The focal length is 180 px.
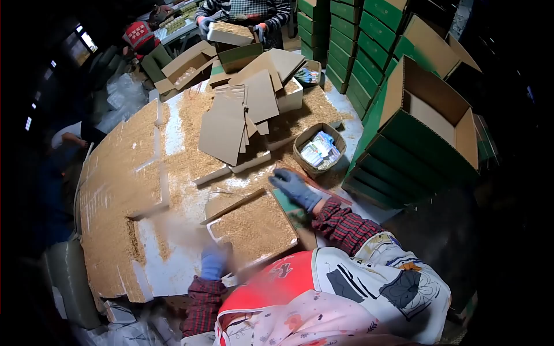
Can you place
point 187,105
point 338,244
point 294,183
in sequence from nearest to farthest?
point 338,244 → point 294,183 → point 187,105

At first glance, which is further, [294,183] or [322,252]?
[294,183]

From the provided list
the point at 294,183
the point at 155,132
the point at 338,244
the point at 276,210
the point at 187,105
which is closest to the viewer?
the point at 338,244

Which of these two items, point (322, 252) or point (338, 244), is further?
point (338, 244)

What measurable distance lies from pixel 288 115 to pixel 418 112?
566mm

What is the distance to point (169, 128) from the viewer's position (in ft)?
3.017

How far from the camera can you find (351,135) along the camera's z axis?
2.609ft

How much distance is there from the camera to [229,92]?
659mm

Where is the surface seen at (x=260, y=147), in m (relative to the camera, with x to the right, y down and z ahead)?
(-0.052, -0.108, 0.730)

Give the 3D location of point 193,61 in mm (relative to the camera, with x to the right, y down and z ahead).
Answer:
(-826, -1158, 1437)

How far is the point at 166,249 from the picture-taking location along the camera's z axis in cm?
69.3

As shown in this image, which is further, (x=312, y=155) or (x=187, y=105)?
(x=187, y=105)

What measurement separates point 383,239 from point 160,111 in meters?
1.280

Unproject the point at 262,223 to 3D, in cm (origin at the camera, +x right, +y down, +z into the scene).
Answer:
(-3.4, 15.6, 53.0)

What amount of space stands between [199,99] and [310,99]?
66.5cm

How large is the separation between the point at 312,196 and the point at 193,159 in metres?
0.556

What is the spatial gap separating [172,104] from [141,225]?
2.605 ft

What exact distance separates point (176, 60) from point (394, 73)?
6.358 ft

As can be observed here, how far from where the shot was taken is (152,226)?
74.3 centimetres

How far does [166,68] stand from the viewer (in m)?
1.361

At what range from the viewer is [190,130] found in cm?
87.9

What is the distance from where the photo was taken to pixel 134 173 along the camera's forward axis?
761mm

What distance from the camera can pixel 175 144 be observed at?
87.6cm
